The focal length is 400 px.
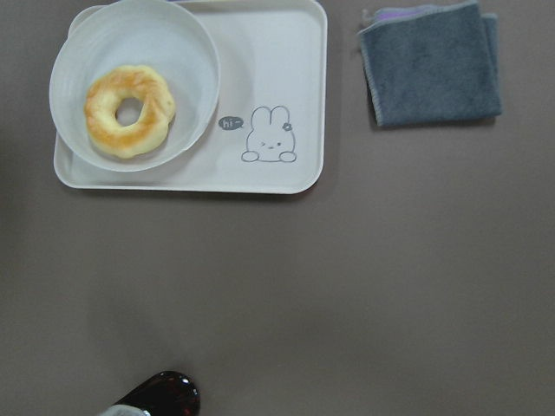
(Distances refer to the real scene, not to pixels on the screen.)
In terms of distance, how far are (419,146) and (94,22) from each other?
0.389 meters

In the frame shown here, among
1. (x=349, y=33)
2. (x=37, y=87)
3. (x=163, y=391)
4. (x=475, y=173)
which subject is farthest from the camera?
(x=37, y=87)

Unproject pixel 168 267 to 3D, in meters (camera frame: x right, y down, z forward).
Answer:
(-0.119, 0.066, 0.436)

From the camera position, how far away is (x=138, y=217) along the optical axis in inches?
17.65

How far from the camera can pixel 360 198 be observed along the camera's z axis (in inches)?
16.33

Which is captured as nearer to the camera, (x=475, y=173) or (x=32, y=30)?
(x=475, y=173)

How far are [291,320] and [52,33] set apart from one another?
1.481ft

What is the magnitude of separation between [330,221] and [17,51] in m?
0.443

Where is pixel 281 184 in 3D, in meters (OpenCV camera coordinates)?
(0.003, -0.024, 0.427)

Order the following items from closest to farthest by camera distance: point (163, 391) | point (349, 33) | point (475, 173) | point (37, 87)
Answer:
point (163, 391)
point (475, 173)
point (349, 33)
point (37, 87)

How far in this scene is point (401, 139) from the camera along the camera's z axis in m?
0.416

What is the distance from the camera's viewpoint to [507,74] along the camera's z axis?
1.340 ft

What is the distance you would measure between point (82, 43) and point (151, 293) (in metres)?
0.299

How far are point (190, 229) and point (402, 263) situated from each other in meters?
0.226

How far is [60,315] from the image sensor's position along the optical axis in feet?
1.468

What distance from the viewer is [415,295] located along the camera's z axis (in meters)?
0.395

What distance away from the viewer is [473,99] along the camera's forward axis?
399mm

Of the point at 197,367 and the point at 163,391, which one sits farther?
the point at 197,367

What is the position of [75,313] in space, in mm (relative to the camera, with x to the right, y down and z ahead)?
(-225, 119, 445)

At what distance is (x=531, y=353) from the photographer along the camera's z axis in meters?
0.374

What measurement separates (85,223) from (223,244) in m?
0.165

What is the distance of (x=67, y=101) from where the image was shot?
0.463 metres
